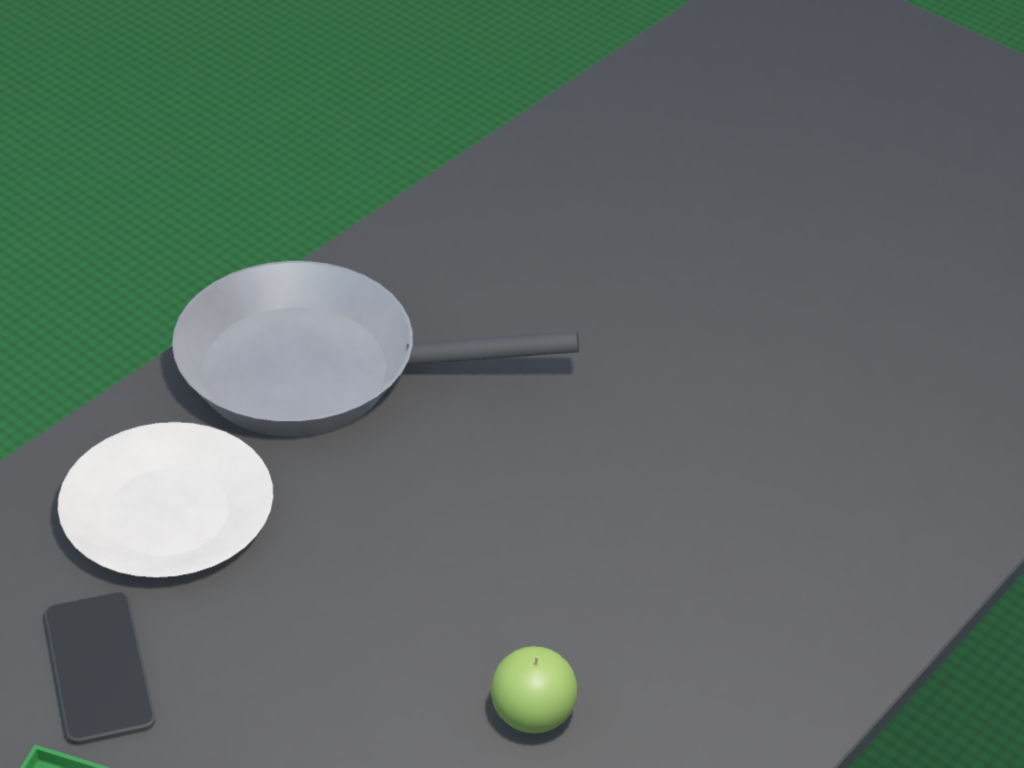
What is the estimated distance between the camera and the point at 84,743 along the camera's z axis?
172.9 cm

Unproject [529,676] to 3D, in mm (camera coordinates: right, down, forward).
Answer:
(15, 246, 1719)

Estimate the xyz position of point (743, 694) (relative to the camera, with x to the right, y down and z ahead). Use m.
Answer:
(0.204, 0.274, 1.798)

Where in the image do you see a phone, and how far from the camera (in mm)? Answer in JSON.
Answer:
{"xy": [99, 668], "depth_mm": 1780}

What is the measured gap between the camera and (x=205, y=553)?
187.9 cm

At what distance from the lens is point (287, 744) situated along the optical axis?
1739 millimetres

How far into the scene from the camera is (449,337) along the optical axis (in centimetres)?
212.4

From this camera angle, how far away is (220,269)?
138.45 inches

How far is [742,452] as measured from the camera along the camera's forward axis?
2.018m

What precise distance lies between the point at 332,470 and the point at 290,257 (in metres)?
1.613

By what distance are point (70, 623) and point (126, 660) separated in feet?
0.224

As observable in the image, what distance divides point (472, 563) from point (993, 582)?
19.18 inches

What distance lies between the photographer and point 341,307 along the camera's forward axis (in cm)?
213.5

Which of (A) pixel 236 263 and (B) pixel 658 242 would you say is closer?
(B) pixel 658 242

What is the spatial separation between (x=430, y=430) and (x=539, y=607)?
24.9cm

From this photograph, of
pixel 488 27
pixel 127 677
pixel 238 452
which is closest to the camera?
pixel 127 677

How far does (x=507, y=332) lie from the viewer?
213.4 cm
